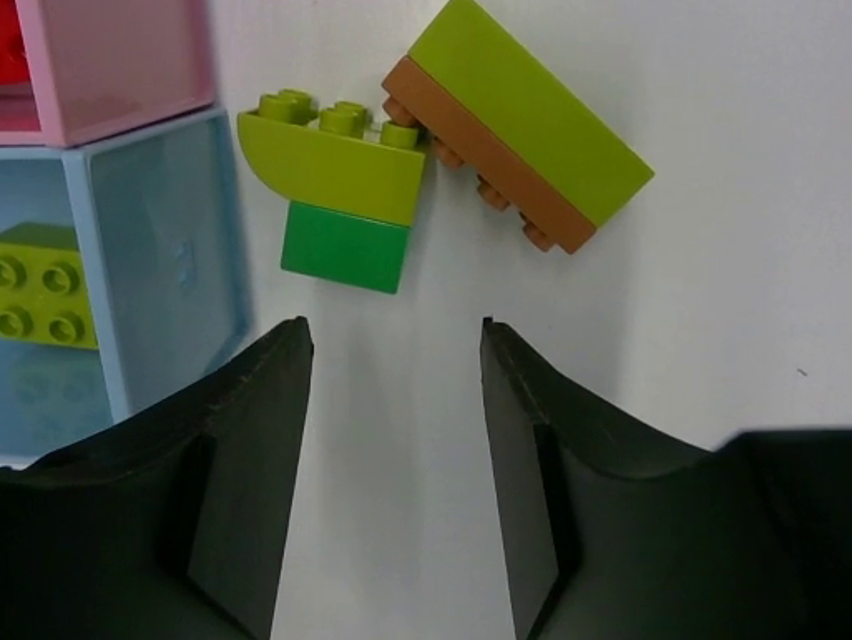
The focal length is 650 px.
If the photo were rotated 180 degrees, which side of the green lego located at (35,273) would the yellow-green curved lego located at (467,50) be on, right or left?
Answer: left
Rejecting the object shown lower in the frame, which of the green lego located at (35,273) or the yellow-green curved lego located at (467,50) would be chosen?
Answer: the yellow-green curved lego
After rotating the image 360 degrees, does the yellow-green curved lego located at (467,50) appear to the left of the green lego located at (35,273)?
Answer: no
